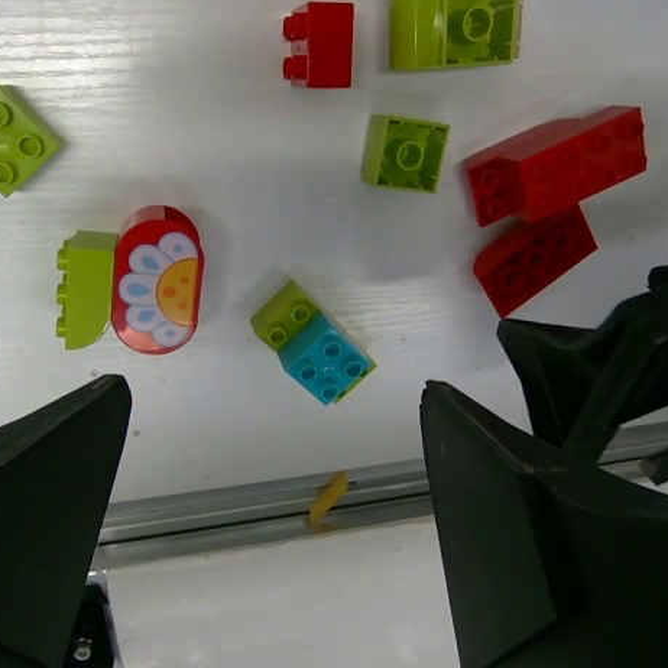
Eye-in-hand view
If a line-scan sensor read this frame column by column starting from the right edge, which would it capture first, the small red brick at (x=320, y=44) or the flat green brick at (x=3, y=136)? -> the small red brick
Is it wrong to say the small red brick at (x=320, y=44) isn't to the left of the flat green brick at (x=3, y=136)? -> no
